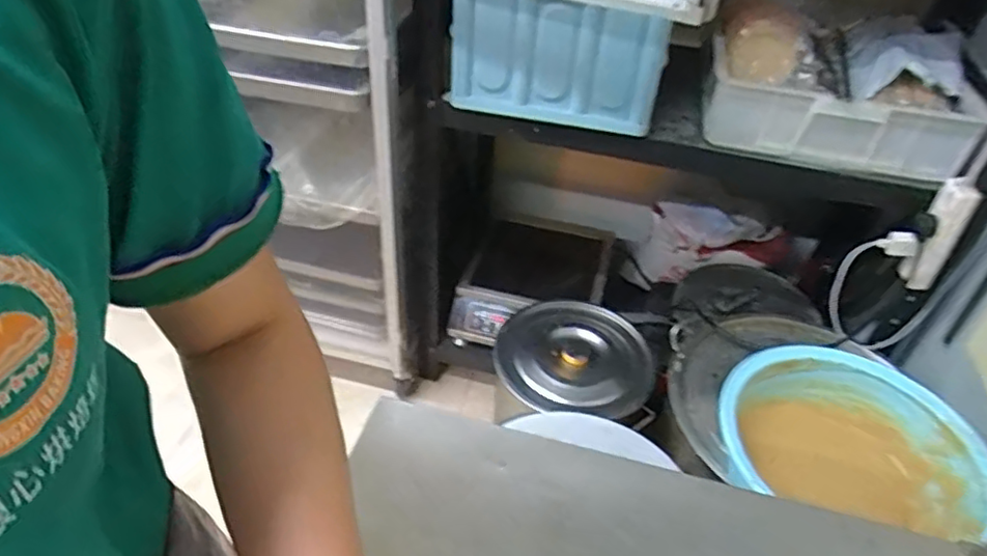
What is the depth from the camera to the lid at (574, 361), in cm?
127.0
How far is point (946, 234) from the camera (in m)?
1.023
